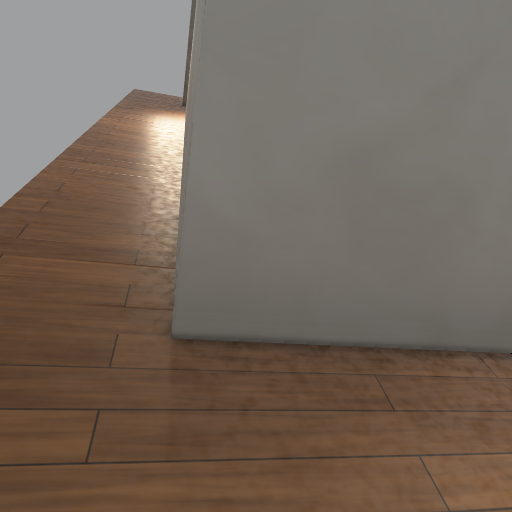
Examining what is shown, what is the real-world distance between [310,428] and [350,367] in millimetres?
283

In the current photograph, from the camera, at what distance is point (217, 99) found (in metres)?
0.830

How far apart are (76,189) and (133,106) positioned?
2748 mm

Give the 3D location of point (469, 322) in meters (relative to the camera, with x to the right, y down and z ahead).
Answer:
(0.710, 0.221, 1.280)

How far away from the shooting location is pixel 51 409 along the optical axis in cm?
85.8

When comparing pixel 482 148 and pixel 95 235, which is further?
pixel 95 235

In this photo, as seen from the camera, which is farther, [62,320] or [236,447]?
[62,320]

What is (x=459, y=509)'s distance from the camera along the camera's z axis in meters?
0.829

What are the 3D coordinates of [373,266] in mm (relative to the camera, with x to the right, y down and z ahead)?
(339, 30, 1109)

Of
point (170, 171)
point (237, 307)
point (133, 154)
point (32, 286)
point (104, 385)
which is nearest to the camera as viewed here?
point (104, 385)

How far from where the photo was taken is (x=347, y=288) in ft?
3.721

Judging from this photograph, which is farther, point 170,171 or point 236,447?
point 170,171

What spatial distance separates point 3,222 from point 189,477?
50.99 inches

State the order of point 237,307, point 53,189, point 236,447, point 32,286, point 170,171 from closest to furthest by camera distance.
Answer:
point 236,447, point 237,307, point 32,286, point 53,189, point 170,171

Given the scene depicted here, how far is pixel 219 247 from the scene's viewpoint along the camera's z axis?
1.006 metres

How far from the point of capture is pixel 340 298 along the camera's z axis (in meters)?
1.149

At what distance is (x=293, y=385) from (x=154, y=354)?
0.392 metres

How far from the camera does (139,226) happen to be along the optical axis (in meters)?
1.731

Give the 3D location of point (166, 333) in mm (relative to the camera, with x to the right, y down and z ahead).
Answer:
(-266, 231, 1145)

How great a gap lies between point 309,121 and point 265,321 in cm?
57.8

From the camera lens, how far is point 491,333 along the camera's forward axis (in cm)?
132.2

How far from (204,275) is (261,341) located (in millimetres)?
300

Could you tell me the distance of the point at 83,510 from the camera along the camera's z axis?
0.694 metres
